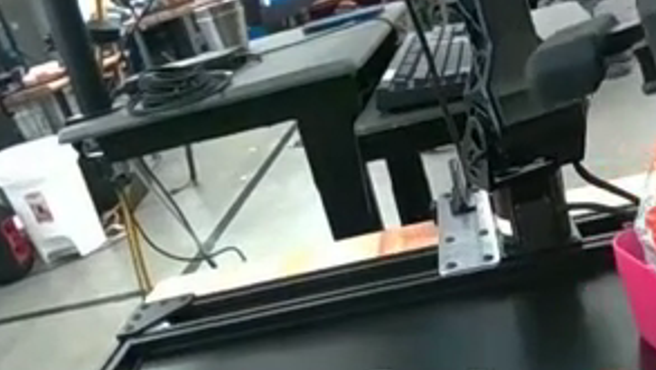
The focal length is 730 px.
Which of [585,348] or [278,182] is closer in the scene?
[585,348]

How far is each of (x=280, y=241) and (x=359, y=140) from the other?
2.292m

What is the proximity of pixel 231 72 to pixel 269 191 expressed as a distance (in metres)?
2.897

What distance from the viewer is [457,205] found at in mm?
685

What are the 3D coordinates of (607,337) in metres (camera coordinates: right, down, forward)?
(0.185, 0.100, 0.462)

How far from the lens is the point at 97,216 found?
4.046m

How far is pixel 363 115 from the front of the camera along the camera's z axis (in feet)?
3.287

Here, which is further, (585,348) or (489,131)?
(489,131)

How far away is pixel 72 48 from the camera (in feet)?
3.634

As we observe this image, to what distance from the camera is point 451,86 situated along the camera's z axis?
89.5cm

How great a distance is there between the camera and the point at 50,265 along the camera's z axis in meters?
4.029

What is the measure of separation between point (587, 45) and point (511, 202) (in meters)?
0.238

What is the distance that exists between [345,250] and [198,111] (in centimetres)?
39.8

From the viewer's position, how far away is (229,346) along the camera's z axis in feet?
1.986

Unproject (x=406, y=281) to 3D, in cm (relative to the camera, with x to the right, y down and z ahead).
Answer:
(6.6, 8.1, 59.9)

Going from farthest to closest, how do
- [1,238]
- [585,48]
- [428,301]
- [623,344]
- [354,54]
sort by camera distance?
[1,238] → [354,54] → [428,301] → [623,344] → [585,48]

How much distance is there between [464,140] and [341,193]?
472mm

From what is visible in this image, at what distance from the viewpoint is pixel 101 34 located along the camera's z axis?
46.38 inches

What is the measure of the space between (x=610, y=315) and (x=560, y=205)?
0.366 ft

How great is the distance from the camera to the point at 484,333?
0.512 meters

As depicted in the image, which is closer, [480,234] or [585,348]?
[585,348]

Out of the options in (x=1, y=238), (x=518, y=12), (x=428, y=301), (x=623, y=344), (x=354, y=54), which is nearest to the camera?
(x=623, y=344)

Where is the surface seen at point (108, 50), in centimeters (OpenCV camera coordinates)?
(-36.0, -21.8, 125.2)
